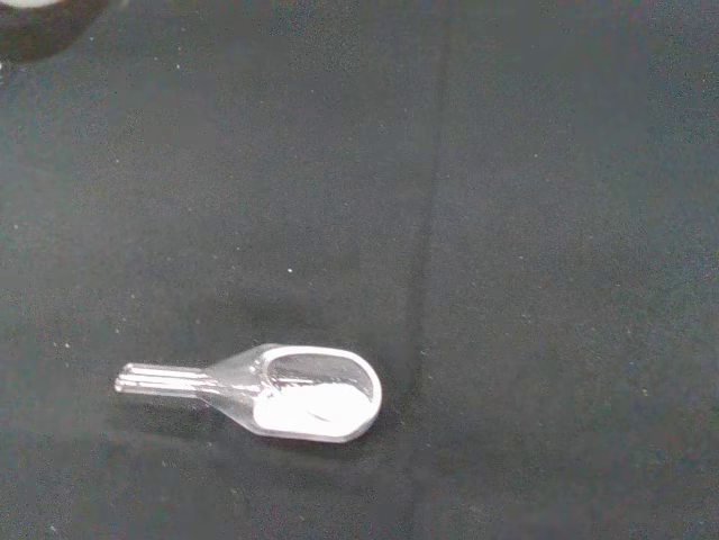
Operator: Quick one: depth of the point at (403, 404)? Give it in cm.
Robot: 28.0
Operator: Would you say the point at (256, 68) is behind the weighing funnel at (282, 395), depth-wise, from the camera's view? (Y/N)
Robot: Y
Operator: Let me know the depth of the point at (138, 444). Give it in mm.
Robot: 273
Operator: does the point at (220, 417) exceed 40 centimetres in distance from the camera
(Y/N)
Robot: N
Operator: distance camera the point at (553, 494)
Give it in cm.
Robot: 25.5
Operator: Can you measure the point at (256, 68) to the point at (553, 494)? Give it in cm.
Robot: 30.9
